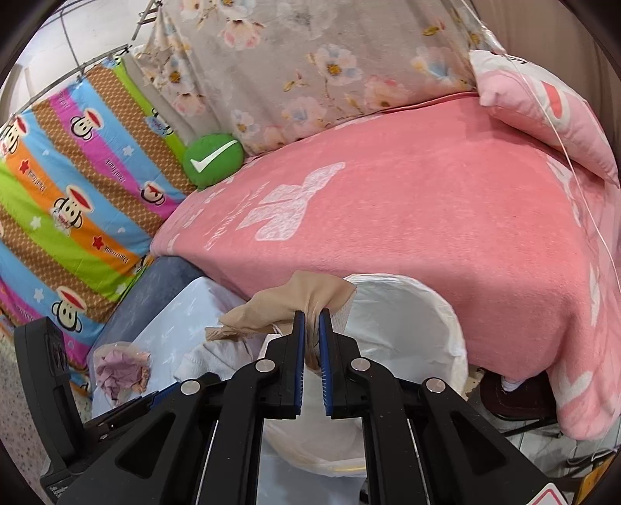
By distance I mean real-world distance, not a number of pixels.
From pixel [278, 365], how far is pixel [219, 113]? 129.4 cm
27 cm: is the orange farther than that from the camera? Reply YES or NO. I don't see any orange in this image.
Is pixel [146, 317] less than 100 cm out from the lens? Reply YES or NO. YES
